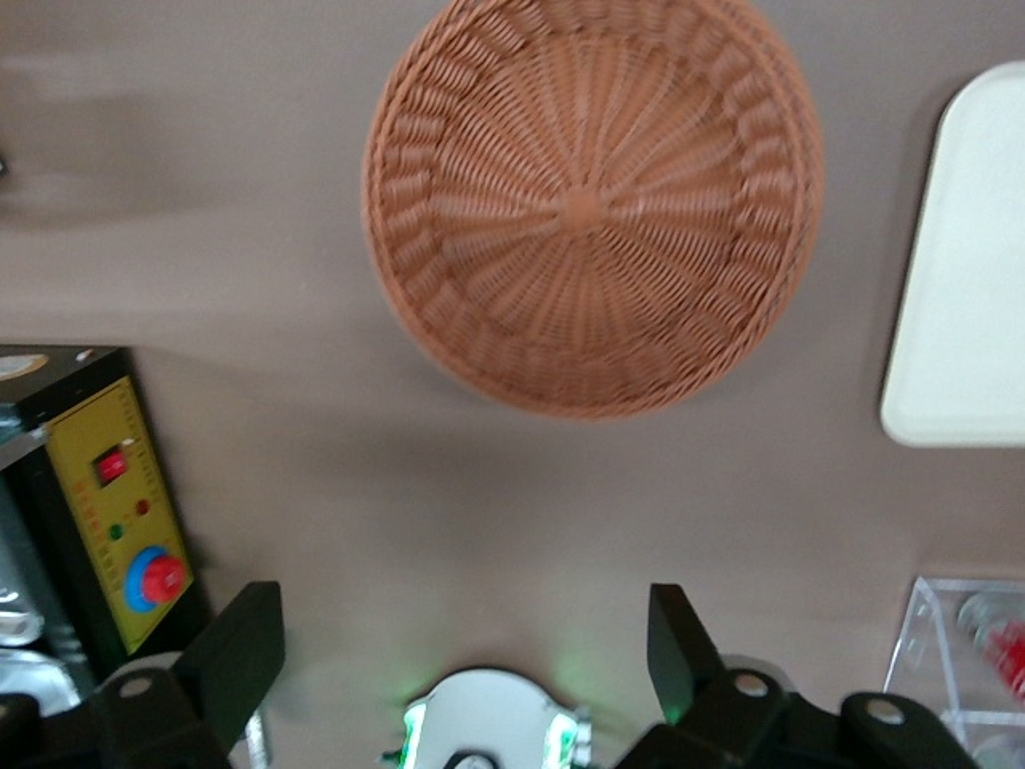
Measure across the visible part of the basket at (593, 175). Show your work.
Actual size ≈ 28.9 cm
Opposite edges: (364, 209), (819, 209)
Size in the image = 819 - 364 = 455 px
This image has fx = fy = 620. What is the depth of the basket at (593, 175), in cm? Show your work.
Depth = focal length × actual size / size in the image = 620 × 28.9 / 455 = 39.4 cm
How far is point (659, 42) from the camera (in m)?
0.385
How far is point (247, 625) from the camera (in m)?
0.128
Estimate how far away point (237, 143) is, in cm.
45.8
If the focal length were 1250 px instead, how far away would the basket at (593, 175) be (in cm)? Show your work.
Depth = focal length × actual size / size in the image = 1250 × 28.9 / 455 = 79.4 cm
